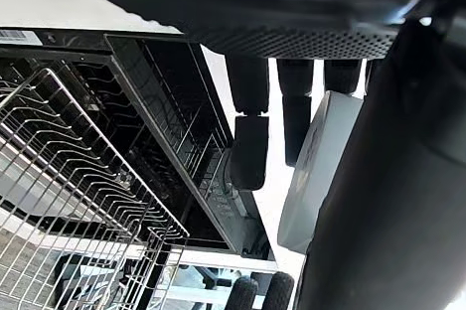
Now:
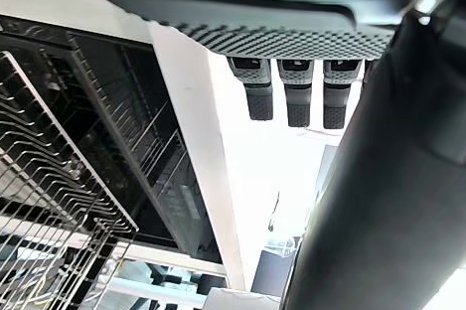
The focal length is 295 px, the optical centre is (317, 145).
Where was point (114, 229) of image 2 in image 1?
[167, 236]
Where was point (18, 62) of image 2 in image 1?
[60, 79]
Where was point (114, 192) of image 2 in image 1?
[163, 200]
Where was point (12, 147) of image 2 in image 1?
[64, 165]
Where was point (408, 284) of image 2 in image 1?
on the gripper
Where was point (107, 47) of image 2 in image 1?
[145, 45]
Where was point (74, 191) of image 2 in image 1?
[126, 202]
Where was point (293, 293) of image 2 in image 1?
on the gripper
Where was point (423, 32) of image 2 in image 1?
on the gripper
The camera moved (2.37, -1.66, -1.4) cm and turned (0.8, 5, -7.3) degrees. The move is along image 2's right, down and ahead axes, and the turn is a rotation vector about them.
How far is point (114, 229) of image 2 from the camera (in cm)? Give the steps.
Same point in image 1: (167, 236)
Lens distortion: small
With the camera's turn undone = (167, 236) rotated by (-0.8, -5, 7.3) degrees = (121, 223)
Shift in x = 121 - 114 = 7 px, too small to triangulate
Estimated depth ~ 61.4 cm
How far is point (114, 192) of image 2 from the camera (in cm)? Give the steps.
Same point in image 1: (163, 200)
Lens distortion: small
With the camera's turn undone = (163, 200) rotated by (-0.8, -5, 7.3) degrees = (122, 184)
Shift in x = 122 - 114 = 8 px, too small to triangulate
Estimated depth ~ 51.1 cm
